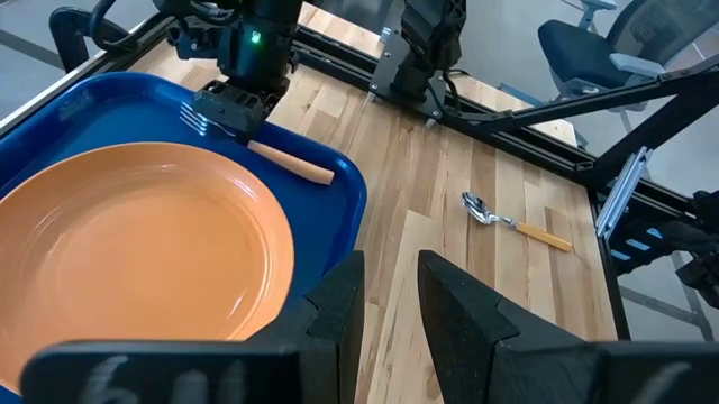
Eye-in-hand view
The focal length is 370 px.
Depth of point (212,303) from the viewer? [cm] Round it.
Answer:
Approximately 34 centimetres
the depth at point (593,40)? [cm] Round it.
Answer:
Approximately 203 centimetres
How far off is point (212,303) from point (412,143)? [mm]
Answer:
Approximately 373 millimetres
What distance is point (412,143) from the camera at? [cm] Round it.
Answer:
Approximately 57 centimetres
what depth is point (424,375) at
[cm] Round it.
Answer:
Approximately 37 centimetres
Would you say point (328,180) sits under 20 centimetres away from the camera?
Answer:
No
